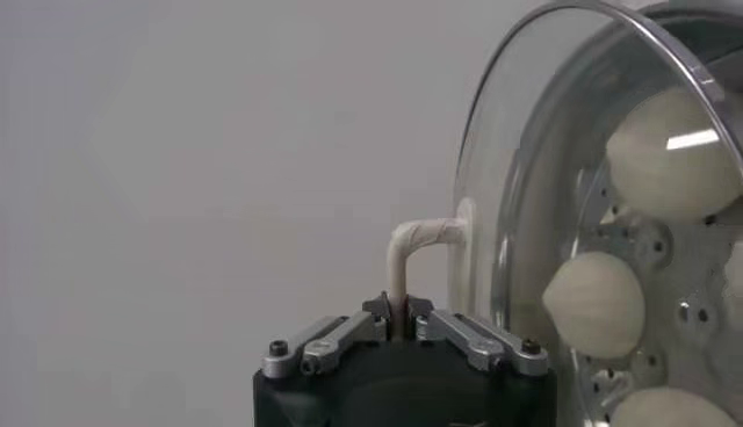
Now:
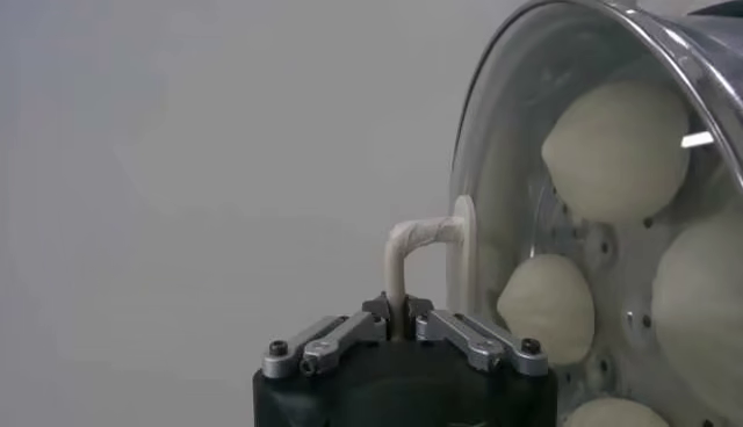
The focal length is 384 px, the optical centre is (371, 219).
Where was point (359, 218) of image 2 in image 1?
[397, 213]
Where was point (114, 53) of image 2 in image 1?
[175, 41]
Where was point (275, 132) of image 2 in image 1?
[322, 125]
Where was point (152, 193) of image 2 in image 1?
[201, 175]
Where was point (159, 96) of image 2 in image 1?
[214, 84]
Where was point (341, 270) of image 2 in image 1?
[377, 263]
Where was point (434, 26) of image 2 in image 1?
[482, 31]
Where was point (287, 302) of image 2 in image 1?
[321, 290]
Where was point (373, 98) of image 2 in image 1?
[418, 97]
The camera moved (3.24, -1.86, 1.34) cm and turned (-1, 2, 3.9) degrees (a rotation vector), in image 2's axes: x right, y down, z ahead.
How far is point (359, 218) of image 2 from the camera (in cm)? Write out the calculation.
Match in image 1: (397, 213)
Lens distortion: small
With the camera's turn undone = (397, 213) rotated by (1, -2, -3.9) degrees = (383, 205)
Shift in x = 383 - 359 = 24 px
Pixels from centre = 383 - 371 = 12 px
Depth = (focal length × move right - pixels from centre × move ahead) / shift = (384 × 3.24 - 12 × 1.34) / 24 = (1244.16 - 16.08) / 24 = 1228.08 / 24 = 51.2 cm
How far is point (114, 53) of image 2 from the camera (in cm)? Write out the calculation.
Match in image 1: (175, 41)
Lens distortion: small
With the camera's turn undone = (175, 41) rotated by (1, -2, -3.9) degrees = (144, 44)
Shift in x = 144 - 114 = 30 px
Pixels from centre = 144 - 371 = -227 px
Depth = (focal length × move right - pixels from centre × move ahead) / shift = (384 × 3.24 - (-227) × 1.34) / 30 = (1244.16 - (-304.18)) / 30 = 1548.34 / 30 = 51.6 cm
